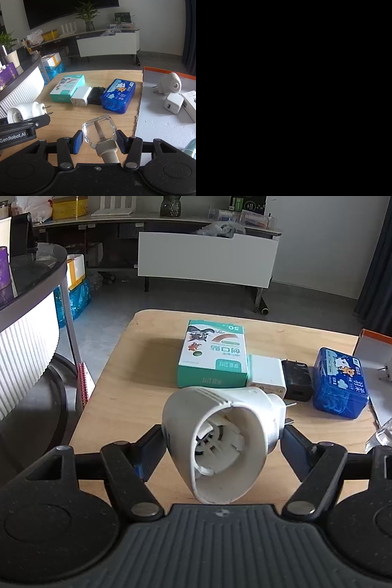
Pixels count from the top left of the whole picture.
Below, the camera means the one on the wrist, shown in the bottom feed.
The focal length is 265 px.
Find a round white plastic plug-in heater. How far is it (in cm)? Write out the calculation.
Location: (218, 440)
Opposite edges: (167, 445), (275, 445)
Size in pixels = 275 − 167 = 108 px
Actual size ≈ 4.9 cm
Distance from the camera = focal length × actual size / size in pixels = 265 × 4.9 / 108 = 12.0 cm
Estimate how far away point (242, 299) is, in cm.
143.5
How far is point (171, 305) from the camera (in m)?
1.262
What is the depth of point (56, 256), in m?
0.435
